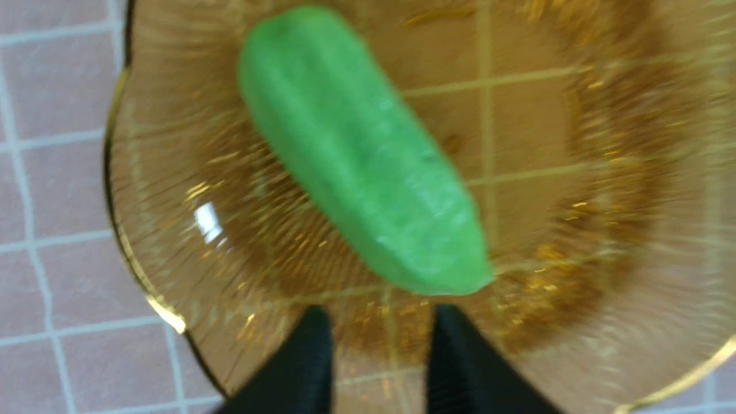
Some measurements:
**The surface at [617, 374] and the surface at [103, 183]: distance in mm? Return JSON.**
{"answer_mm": 234}

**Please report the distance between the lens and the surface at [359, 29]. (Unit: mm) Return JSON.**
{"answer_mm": 200}

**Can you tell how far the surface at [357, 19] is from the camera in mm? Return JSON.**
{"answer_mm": 199}

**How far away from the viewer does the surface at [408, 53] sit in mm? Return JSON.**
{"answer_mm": 202}

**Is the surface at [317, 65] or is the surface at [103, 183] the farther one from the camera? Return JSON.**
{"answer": "surface at [103, 183]"}

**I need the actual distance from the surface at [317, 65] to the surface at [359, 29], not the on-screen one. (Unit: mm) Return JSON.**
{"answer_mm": 45}

